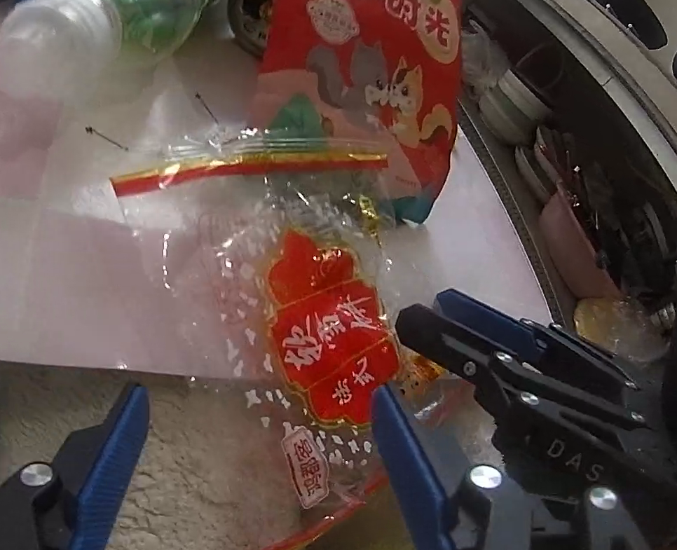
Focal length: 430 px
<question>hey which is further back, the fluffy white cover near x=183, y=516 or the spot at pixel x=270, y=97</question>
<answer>The spot at pixel x=270, y=97</answer>
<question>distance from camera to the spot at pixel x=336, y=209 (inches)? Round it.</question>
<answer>7 inches</answer>
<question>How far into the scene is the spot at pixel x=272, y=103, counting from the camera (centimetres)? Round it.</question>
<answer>16 centimetres</answer>
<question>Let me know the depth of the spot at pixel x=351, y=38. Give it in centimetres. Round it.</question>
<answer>17 centimetres</answer>
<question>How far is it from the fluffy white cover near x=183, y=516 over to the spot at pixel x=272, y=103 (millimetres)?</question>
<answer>150 millimetres</answer>
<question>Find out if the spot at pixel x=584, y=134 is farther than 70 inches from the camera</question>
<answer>No</answer>
